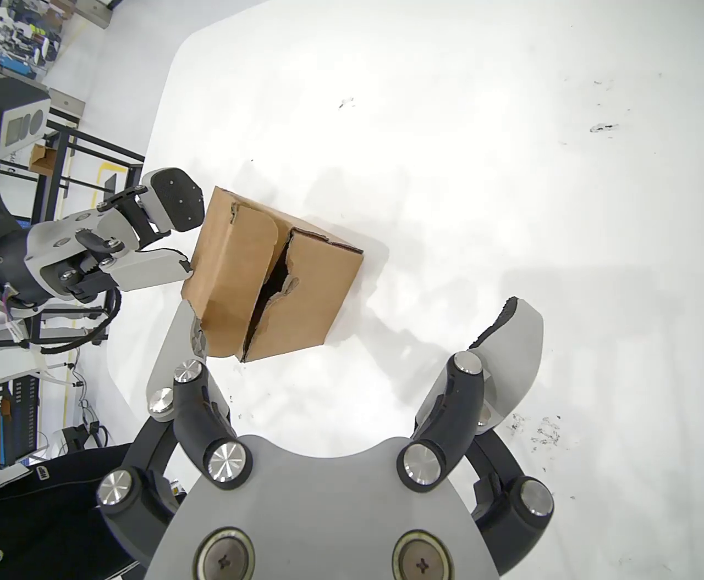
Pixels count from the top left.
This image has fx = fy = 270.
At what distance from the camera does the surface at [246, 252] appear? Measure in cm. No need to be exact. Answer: 15 cm
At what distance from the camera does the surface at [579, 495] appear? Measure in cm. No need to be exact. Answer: 12 cm
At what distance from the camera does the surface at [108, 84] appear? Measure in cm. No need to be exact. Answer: 262 cm
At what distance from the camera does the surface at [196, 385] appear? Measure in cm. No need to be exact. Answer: 8 cm
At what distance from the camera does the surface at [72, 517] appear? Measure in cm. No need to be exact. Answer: 62 cm
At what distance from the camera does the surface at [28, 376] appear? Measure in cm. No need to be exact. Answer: 229 cm
